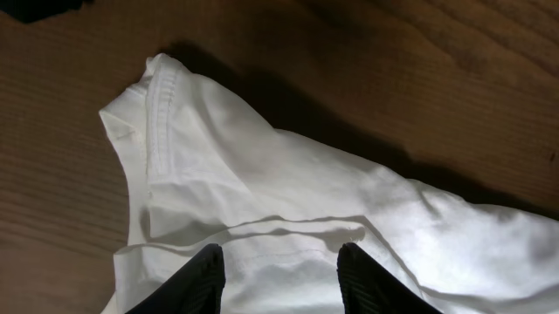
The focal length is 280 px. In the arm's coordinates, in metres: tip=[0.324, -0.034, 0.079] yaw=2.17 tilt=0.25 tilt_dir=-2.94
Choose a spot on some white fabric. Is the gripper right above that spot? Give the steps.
White fabric: pixel (241, 187)
Going straight down, the gripper lands at: (268, 188)
Offset right in the image ≈ -0.016 m
Offset up in the image ≈ -0.001 m
Image right, in the arm's axes = (cos(yaw), sin(yaw)) = (cos(2.17), sin(2.17)) = (-0.564, 0.826)
Image up, in the arm's axes = (-sin(yaw), cos(yaw)) = (-0.826, -0.564)
Move = offset right * image right + offset up * image up = -0.016 * (-0.564, 0.826) + (-0.001) * (-0.826, -0.564) = (0.010, -0.013) m
Goal = tip + move = (0.324, -0.034) + (0.010, -0.013) = (0.334, -0.047) m
Length of the move = sqrt(0.010^2 + (-0.013)^2) = 0.016 m
Lined up (within 0.02 m)? 0.016 < 0.02, so yes
